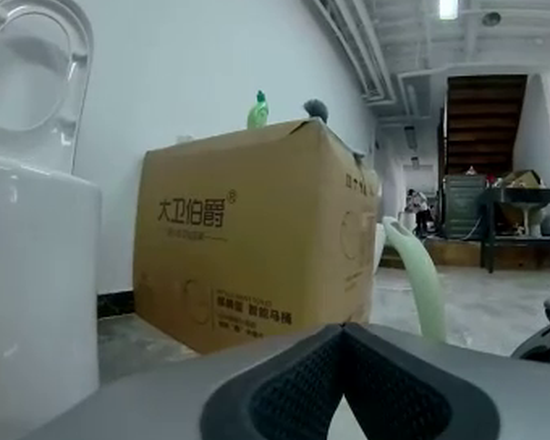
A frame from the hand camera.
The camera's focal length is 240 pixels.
| pixel (348, 118) depth value (m) | 2.86 |
| pixel (348, 118) → pixel (392, 308) length (m) | 2.50 |
| real distance pixel (144, 306) to pixel (429, 148) (m) | 5.13 |
| which farther pixel (366, 117) vs pixel (392, 308) | pixel (366, 117) |
| nearest to cam (pixel (429, 148)|pixel (144, 306)) | pixel (144, 306) |
| true distance pixel (334, 170) to pixel (366, 117) (m) | 3.55 |
| camera range to pixel (277, 115) (m) | 1.71 |
| distance from camera to pixel (334, 170) (m) | 0.57 |
